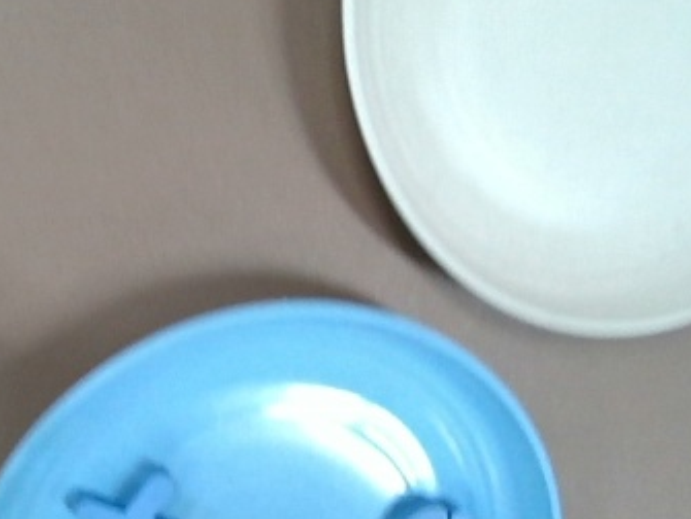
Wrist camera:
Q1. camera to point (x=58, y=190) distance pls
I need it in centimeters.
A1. ~22.5 cm

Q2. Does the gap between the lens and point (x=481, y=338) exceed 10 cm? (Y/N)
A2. Y

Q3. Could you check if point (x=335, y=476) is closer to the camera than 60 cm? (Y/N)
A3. Y

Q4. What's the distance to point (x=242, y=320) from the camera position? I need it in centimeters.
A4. ~22.7 cm

